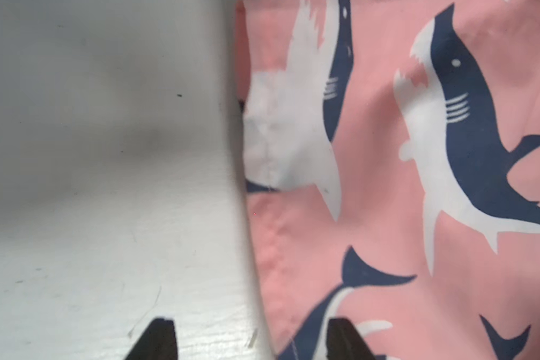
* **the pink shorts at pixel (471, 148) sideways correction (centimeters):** right 10.8
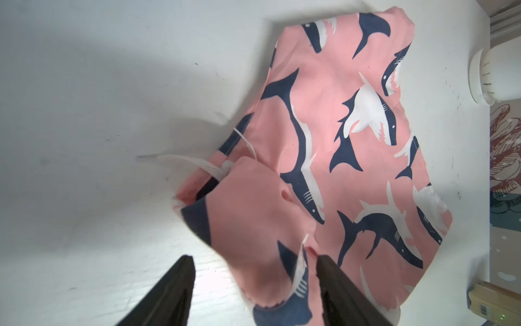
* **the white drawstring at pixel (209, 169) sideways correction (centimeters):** left 3.7
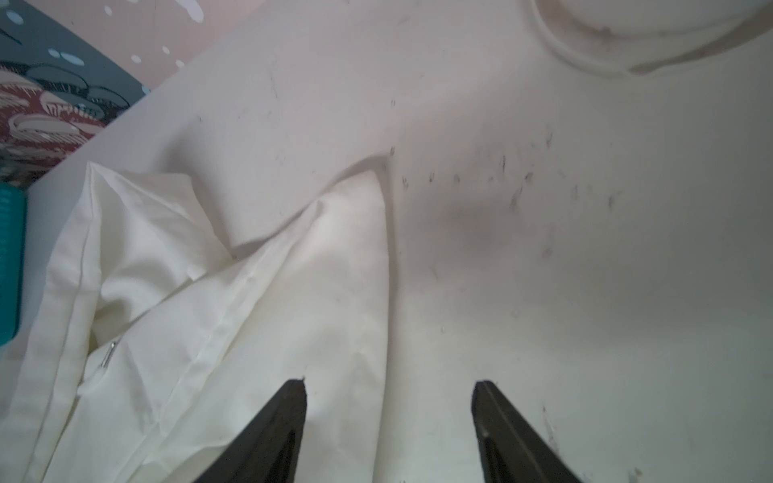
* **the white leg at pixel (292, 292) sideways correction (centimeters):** left 6.4
